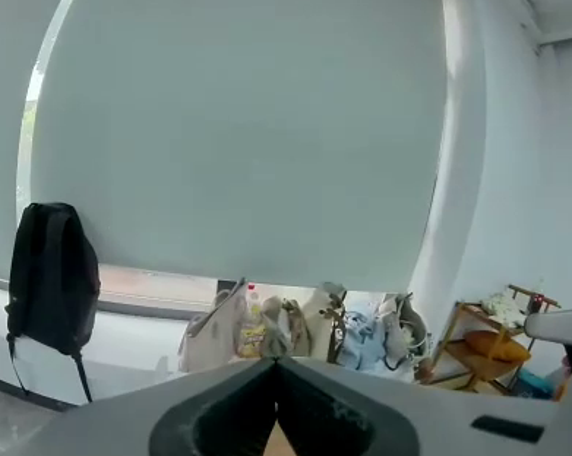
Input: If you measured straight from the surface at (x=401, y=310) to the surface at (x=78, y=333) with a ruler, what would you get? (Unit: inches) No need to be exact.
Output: 49 inches
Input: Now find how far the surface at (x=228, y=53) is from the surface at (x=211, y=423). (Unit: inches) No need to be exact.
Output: 35 inches
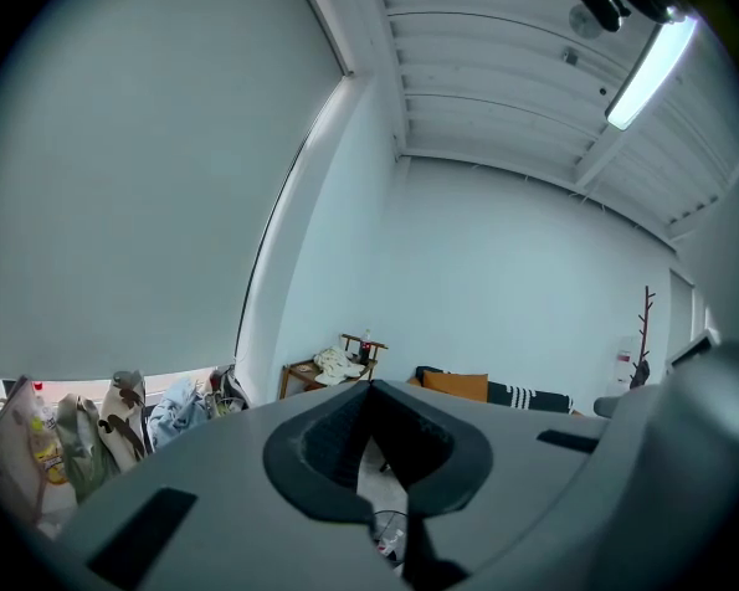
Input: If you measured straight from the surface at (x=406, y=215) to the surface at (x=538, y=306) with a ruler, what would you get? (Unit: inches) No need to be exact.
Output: 59 inches
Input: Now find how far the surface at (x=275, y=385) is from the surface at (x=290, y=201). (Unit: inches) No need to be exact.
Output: 34 inches
